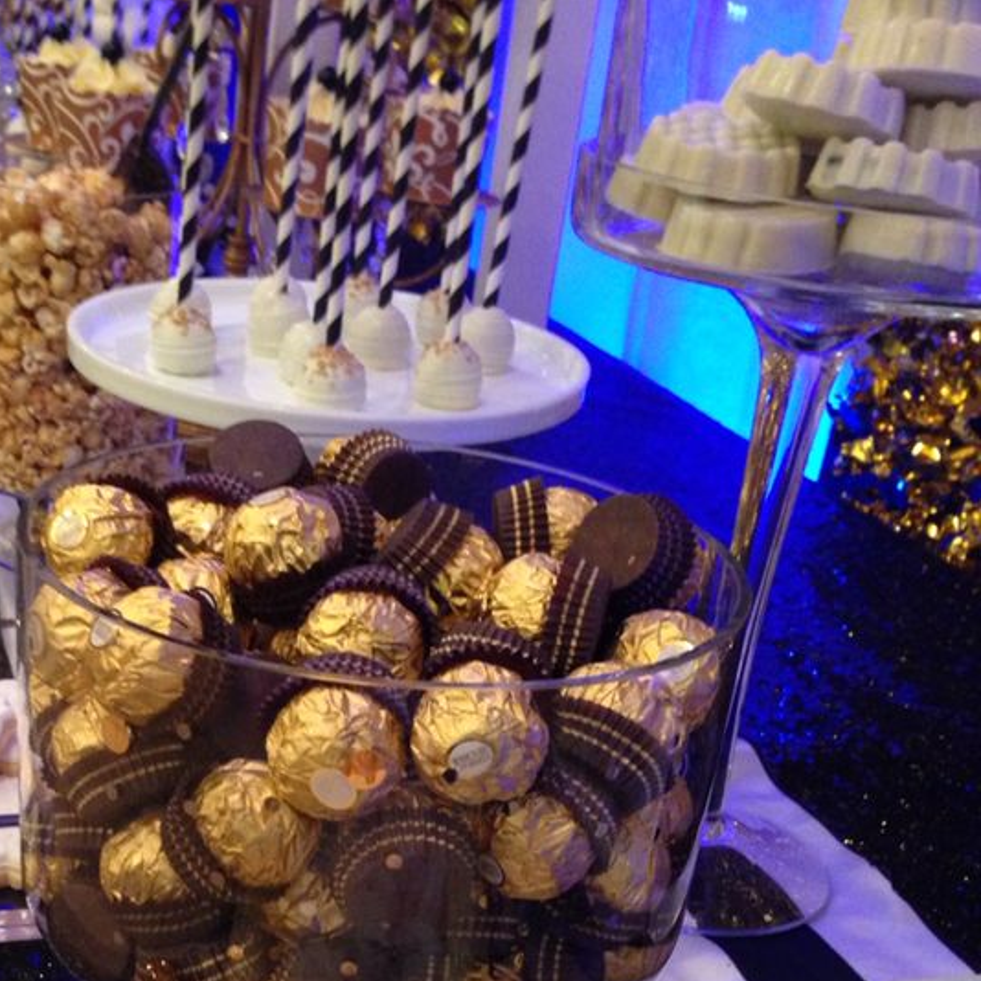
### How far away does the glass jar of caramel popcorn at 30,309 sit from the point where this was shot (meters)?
approximately 1.071m

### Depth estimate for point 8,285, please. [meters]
approximately 1.068m

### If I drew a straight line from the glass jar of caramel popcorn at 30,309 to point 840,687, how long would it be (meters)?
approximately 0.399m

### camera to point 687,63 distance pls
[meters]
approximately 0.835m

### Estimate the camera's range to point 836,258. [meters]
approximately 0.779m

